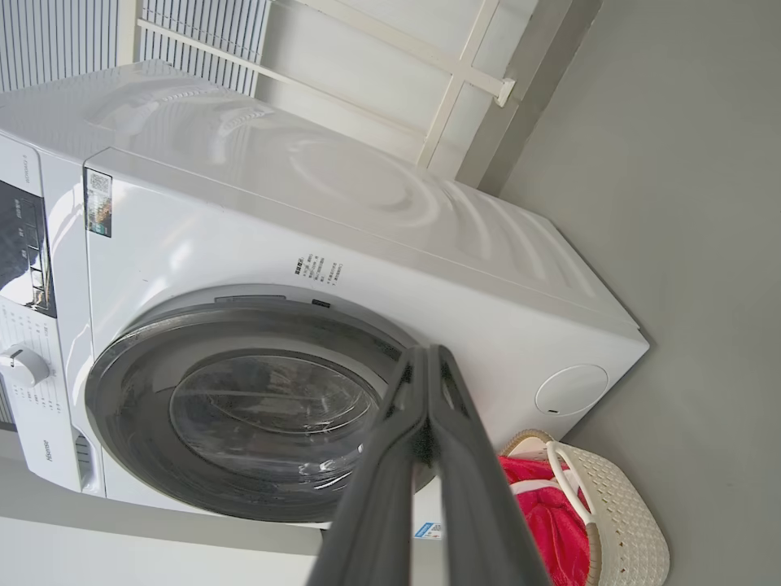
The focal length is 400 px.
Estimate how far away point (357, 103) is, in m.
1.164
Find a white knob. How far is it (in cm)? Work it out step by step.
Pixel: (23, 367)
Edges: (11, 347), (35, 384)
Span in the image = sqrt((35 - 11)^2 + (384 - 347)^2) = 44 px
True span: about 5.4 cm
Depth = focal length * true span / span in the image = 400 * 5.4 / 44 = 49.1 cm
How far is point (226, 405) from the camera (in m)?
0.597
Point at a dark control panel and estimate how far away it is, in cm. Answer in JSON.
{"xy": [8, 235], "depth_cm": 40.4}
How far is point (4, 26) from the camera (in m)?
0.950
